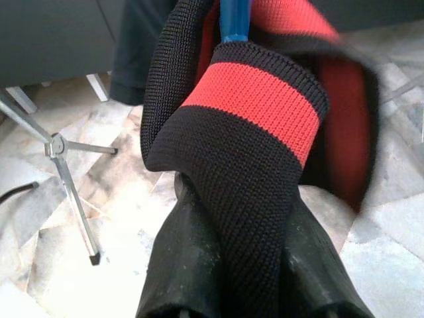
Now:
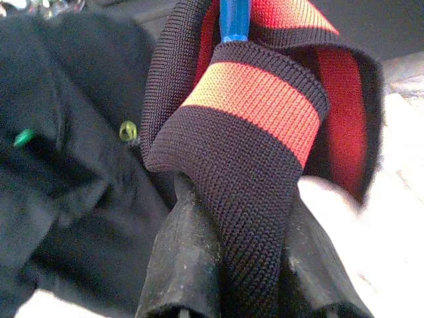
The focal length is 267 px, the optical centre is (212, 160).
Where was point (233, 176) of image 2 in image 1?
moved
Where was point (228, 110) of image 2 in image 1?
moved
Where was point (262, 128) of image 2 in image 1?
moved
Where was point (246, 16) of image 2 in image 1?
moved
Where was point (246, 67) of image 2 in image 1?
moved
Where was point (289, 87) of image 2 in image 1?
moved
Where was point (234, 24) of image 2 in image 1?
moved
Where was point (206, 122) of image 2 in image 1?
moved
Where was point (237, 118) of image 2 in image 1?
moved
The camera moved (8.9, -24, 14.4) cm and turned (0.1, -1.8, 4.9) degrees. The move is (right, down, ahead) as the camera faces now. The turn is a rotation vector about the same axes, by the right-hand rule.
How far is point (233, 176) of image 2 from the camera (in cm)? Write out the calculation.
Match in image 1: it moved, so can't triangulate
Estimated depth ≈ 5.8 cm
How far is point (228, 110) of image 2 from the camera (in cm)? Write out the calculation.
Match in image 1: it moved, so can't triangulate
Estimated depth ≈ 6.3 cm
